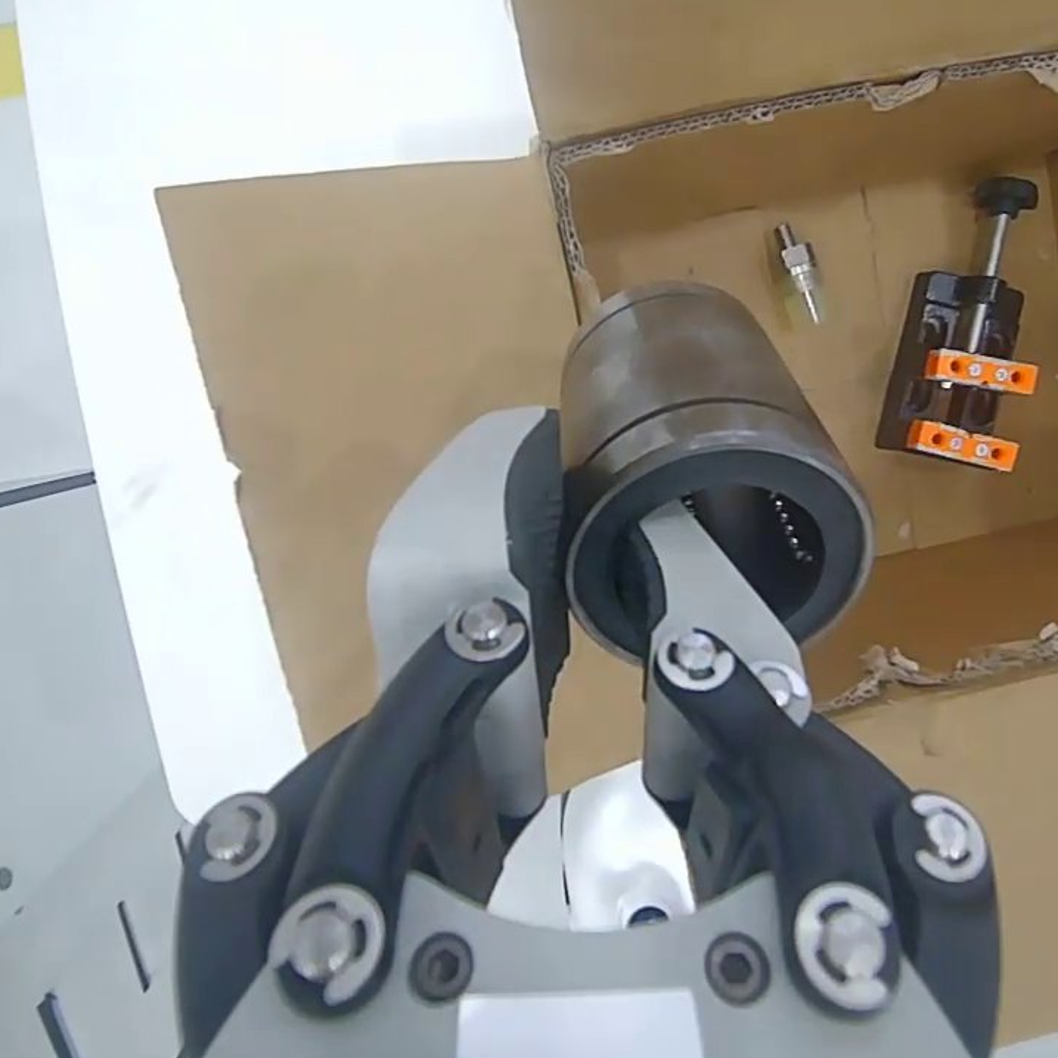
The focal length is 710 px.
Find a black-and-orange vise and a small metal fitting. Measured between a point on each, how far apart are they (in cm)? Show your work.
Black-and-orange vise: pixel (956, 366), depth ~ 37.6 cm
Small metal fitting: pixel (793, 264), depth ~ 39.1 cm
Offset in the image plane ~ 10.3 cm
Depth offset = 39.1 - 37.6 = 1.5 cm
Distance = sqrt(offset in the image plane**2 + depth offset**2) = sqrt(10.3**2 + 1.5**2) = 10.4 cm
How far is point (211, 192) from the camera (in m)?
0.202
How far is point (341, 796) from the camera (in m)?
0.073
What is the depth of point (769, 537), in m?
0.139
